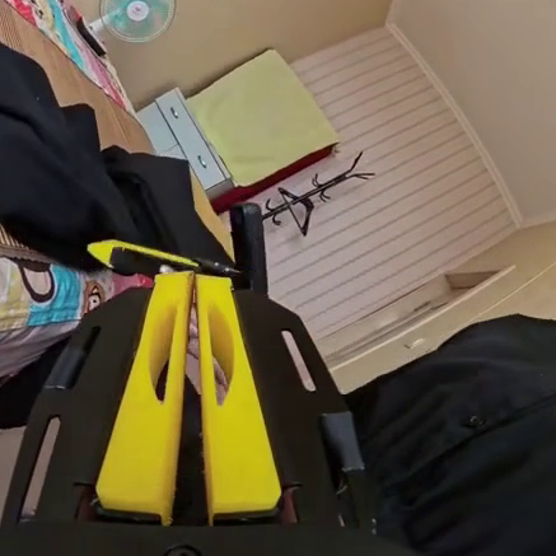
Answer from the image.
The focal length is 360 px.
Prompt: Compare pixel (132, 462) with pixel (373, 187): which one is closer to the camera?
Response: It looks like pixel (132, 462) is nearer.

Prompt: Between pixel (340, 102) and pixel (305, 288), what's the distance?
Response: roughly 1.83 m

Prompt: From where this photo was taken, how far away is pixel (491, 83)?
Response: Approximately 2.72 m.

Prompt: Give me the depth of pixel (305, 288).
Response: About 3.27 m from the camera.

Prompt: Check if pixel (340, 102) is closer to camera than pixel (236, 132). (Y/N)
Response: N.

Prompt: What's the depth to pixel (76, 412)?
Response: The depth is 0.07 m.

